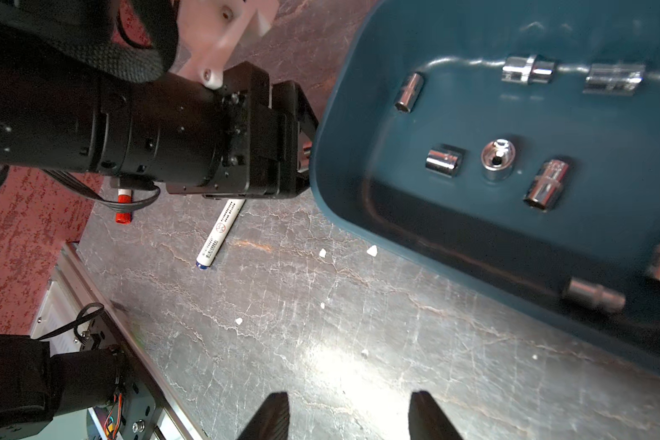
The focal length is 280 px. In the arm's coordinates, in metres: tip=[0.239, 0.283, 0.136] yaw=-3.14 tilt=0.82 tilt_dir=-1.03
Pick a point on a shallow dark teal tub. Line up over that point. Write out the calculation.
Shallow dark teal tub: pixel (659, 150)
Going straight down, the gripper lands at: (430, 361)
Gap right in the image ≈ 0.135 m
Gap up in the image ≈ 0.116 m
Image right, in the arm's axes = (cos(yaw), sin(yaw)) = (cos(-3.14), sin(-3.14)) = (-1.000, -0.002)
Image up, in the arm's axes = (-sin(yaw), cos(yaw)) = (0.002, -1.000)
Move = gap right * image right + gap up * image up = 0.135 * (-1.000, -0.002) + 0.116 * (0.002, -1.000) = (-0.135, -0.116) m
New position = tip + move = (0.239, 0.283) + (-0.135, -0.116) = (0.104, 0.167) m
Length of the move = sqrt((-0.135)^2 + (-0.116)^2) = 0.178 m
Already lined up (within 0.02 m)? 0.178 >= 0.02, so no
